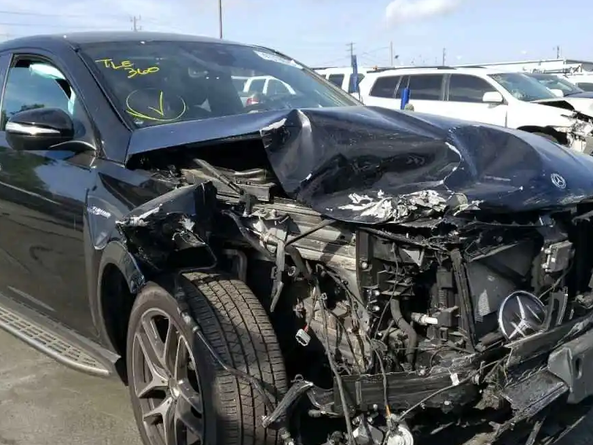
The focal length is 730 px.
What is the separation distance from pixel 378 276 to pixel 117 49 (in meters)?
2.01

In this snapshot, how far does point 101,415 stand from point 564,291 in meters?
2.26

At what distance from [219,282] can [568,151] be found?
1600 mm

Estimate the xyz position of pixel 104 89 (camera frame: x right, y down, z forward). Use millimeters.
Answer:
(-886, -613, 3339)

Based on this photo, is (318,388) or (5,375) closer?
(318,388)

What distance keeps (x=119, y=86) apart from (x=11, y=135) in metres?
0.54

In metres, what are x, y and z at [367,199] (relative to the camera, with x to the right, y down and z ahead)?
(0.24, -0.08, 2.45)

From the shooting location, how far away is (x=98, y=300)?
124 inches

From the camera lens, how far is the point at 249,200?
8.89ft

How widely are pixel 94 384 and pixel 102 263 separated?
3.97 ft

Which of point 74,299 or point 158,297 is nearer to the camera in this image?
point 158,297

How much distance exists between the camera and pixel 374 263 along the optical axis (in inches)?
97.1

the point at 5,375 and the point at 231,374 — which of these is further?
the point at 5,375

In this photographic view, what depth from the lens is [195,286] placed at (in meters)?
2.67

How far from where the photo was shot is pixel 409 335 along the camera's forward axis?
2.52 metres

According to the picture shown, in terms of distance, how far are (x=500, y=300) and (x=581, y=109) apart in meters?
10.9

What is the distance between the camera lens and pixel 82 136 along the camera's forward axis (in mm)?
3275

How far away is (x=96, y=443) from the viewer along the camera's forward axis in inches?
129

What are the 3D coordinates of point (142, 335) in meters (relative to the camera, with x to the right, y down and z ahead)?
(-0.63, 0.46, 2.92)

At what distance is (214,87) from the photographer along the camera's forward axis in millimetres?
3614

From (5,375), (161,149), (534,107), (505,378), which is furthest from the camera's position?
(534,107)

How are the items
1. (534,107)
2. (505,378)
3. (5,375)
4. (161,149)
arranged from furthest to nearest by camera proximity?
(534,107), (5,375), (161,149), (505,378)

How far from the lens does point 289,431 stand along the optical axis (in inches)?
99.8
